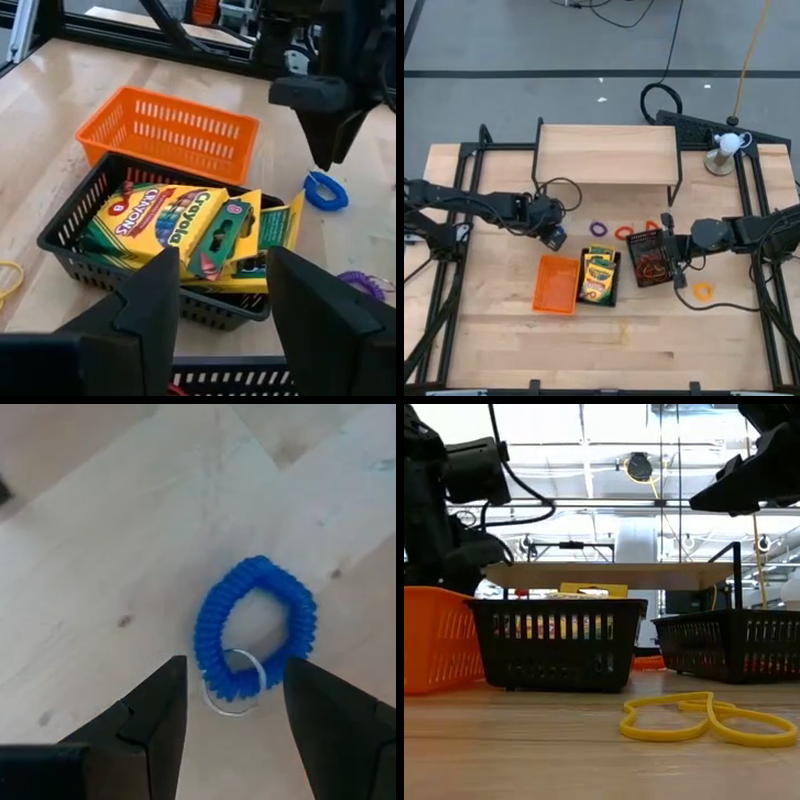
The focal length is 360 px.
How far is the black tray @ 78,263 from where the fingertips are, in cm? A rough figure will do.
16
